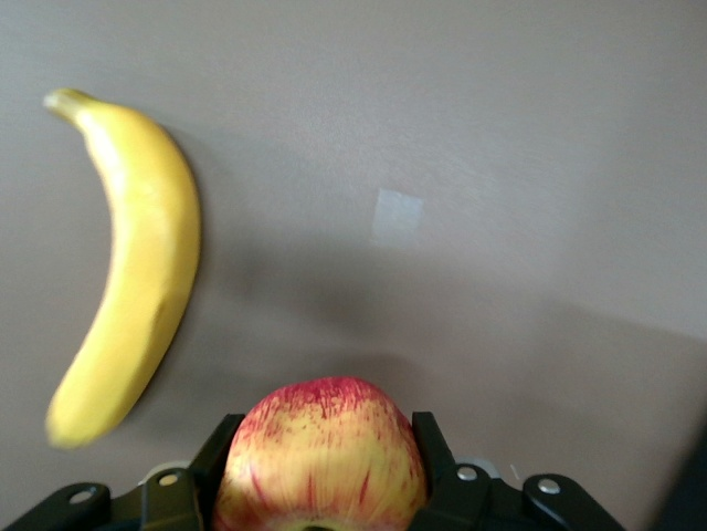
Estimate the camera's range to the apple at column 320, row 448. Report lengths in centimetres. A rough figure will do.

About 12cm.

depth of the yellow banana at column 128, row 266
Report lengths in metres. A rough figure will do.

About 0.21m.

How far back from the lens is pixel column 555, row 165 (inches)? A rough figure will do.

About 9in.

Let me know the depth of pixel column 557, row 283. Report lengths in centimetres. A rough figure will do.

About 24cm.

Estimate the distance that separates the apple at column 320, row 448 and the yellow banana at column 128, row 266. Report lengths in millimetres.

About 145mm.

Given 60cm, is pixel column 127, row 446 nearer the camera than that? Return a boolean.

True

